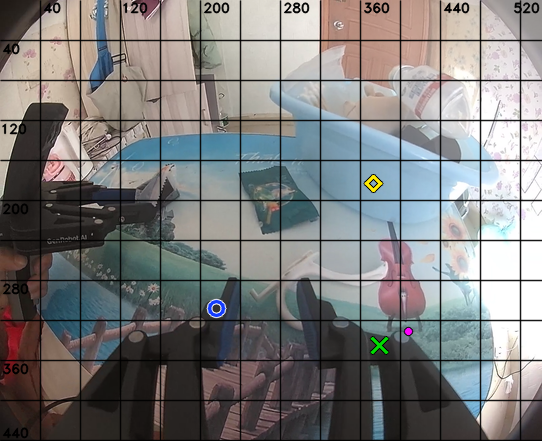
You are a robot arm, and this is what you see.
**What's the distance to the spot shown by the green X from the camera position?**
6.4 cm.

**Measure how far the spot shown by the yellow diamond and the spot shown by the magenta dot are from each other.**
11.2 cm.

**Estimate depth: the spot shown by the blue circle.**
8.5 cm.

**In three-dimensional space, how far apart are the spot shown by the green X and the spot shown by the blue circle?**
7.1 cm.

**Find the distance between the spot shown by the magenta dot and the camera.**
11.0 cm.

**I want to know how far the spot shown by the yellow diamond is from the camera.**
13.8 cm.

